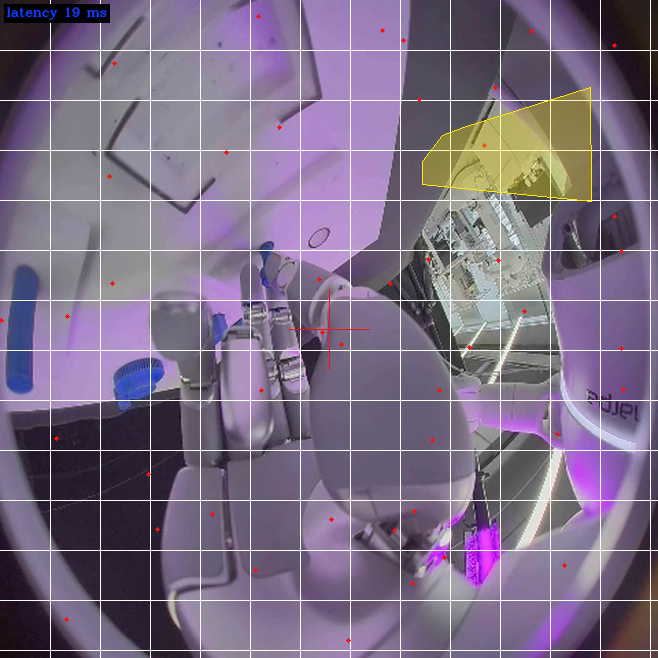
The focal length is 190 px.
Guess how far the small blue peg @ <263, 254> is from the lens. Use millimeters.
125

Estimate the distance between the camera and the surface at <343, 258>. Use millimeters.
244

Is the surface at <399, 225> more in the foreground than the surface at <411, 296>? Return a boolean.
True

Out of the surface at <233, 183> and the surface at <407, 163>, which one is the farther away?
surface at <407, 163>

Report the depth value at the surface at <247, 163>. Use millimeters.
72

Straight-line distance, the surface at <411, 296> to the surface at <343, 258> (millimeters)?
526

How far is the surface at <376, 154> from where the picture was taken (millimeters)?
113

